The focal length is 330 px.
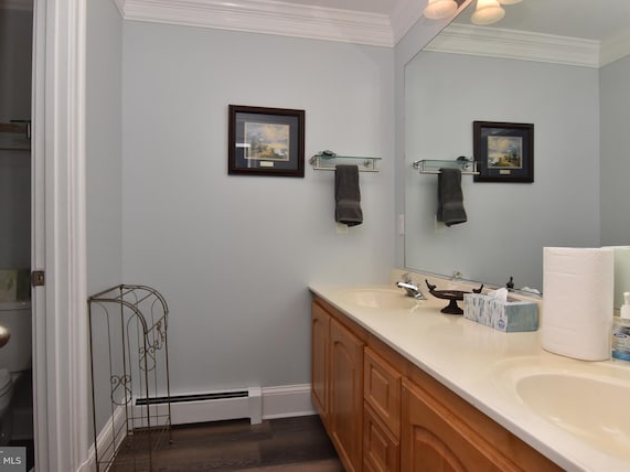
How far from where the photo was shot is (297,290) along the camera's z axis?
1.99 meters

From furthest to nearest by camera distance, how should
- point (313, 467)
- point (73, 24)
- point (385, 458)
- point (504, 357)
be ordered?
point (313, 467)
point (73, 24)
point (385, 458)
point (504, 357)

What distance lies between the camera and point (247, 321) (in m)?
1.93

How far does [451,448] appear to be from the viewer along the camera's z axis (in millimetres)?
703

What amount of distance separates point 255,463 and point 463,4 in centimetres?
238

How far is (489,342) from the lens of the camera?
3.20 feet

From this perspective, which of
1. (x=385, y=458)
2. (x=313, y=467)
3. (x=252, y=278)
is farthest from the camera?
(x=252, y=278)

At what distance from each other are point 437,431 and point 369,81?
196 centimetres

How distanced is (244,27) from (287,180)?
3.03 feet

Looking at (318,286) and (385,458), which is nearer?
(385,458)

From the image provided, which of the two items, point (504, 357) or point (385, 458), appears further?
point (385, 458)

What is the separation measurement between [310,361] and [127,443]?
1050mm

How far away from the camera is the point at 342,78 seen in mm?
2050

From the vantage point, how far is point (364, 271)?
2084 millimetres

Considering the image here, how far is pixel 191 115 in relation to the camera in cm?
185

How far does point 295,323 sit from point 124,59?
179cm

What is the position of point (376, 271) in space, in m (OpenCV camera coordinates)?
(0.39, 0.23, 2.11)

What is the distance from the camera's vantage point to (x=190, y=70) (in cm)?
185

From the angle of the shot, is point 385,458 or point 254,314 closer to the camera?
point 385,458

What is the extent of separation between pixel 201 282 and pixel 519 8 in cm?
195

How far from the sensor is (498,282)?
140 cm

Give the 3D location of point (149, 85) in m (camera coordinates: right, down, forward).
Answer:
(-0.92, -0.84, 1.79)

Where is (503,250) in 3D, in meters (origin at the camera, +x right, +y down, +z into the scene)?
(0.79, 0.06, 1.42)
